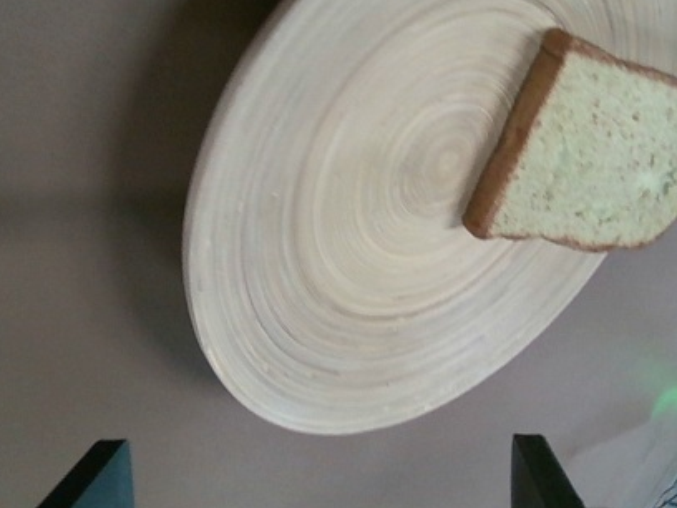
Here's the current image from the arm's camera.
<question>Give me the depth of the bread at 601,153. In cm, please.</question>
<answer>About 34.1 cm.</answer>
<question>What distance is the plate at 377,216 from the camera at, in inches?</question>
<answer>12.7 in, roughly.</answer>
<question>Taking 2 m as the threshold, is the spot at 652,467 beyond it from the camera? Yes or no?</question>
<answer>No.</answer>
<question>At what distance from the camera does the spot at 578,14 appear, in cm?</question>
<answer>Close to 30.5 cm.</answer>
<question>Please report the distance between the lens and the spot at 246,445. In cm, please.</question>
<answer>Roughly 39.3 cm from the viewpoint.</answer>
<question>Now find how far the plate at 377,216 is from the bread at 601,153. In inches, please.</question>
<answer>It comes to 5.1 in.</answer>
